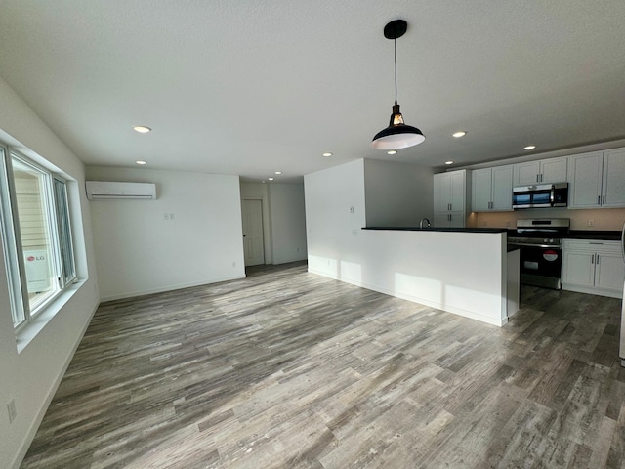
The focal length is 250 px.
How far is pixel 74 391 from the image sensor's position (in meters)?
2.25

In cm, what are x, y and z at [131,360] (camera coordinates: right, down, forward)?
(-198, 137, 272)

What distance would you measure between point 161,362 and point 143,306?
2281mm

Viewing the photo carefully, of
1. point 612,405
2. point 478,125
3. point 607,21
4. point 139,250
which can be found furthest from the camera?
point 139,250

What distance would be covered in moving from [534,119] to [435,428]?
351cm

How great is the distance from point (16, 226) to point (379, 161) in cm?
504

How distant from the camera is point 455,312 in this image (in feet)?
11.8

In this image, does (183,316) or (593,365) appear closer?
(593,365)

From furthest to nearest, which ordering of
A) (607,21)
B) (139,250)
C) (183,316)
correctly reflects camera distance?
1. (139,250)
2. (183,316)
3. (607,21)

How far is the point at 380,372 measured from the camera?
2318 mm

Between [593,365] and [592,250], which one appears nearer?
[593,365]

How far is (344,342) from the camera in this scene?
2.90 metres

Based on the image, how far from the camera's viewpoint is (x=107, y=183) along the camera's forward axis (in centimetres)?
455

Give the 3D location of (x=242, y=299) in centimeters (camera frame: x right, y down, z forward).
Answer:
(-129, 120, 461)

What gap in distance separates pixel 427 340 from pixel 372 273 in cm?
208

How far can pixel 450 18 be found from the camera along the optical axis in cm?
138

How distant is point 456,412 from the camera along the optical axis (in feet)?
5.97

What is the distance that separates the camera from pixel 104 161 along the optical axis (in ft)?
14.4

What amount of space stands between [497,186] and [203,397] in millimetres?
6305

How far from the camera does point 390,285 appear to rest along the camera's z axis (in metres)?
4.56

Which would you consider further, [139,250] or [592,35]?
[139,250]

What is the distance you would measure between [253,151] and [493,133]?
3540mm

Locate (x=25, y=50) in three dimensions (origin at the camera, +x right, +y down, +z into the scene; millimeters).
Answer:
(-1731, -1112, 1503)
